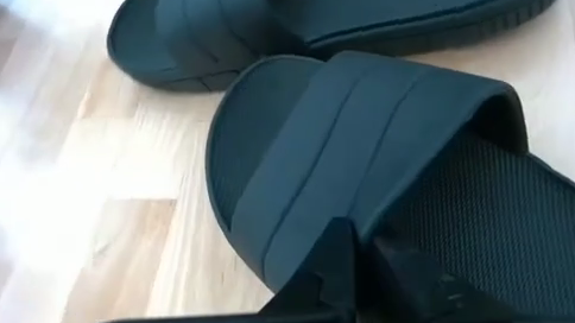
Which one is deeper in the image, the surface at (469, 83) or the wood tabletop at (50, 210)?
=> wood tabletop at (50, 210)
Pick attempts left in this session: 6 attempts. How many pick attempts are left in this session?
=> There are 6 attempts left in this session.
Could you work out the distance between the surface at (347, 239) and the wood tabletop at (50, 210), in centimetres? Number only.
=> 20.5
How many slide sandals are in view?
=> Two slide sandals.
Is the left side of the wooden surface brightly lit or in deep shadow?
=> It is brightly lit, with a washed-out glare on the wood.
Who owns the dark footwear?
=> Can't tell from the photo.
How far is the surface at (469, 83) away from the surface at (418, 78), in centimetres? Number only.
=> 1.5
What's the depth of the surface at (7, 241) in this frame, in centimetres? Number only.
=> 23.2
